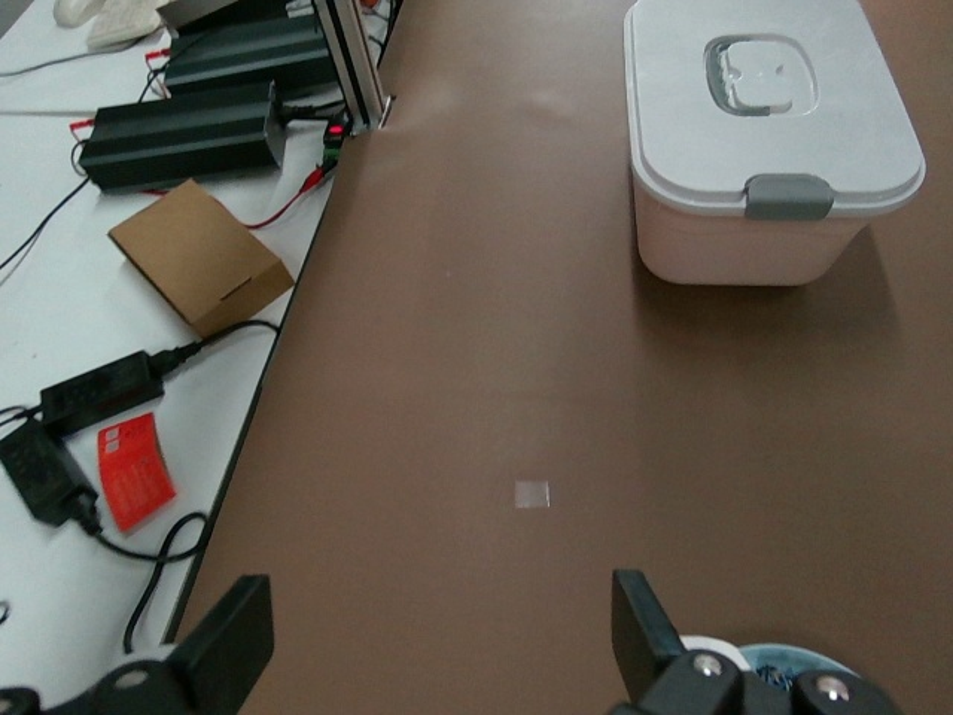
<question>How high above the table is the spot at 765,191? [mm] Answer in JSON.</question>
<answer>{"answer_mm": 159}</answer>
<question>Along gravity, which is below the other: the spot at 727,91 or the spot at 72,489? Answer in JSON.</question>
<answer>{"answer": "spot at 72,489"}</answer>
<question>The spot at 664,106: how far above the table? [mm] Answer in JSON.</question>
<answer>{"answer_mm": 157}</answer>
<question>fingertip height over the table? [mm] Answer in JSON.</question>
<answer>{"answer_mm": 330}</answer>
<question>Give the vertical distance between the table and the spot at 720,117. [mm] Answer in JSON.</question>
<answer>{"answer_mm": 158}</answer>
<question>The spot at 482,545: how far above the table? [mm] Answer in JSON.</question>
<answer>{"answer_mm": 0}</answer>
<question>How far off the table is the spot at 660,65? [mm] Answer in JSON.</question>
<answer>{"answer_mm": 157}</answer>
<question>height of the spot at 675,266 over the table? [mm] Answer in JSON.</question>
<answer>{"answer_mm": 46}</answer>
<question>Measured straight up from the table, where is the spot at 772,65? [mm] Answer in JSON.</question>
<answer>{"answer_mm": 156}</answer>
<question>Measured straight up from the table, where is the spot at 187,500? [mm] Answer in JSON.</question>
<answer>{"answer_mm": 0}</answer>
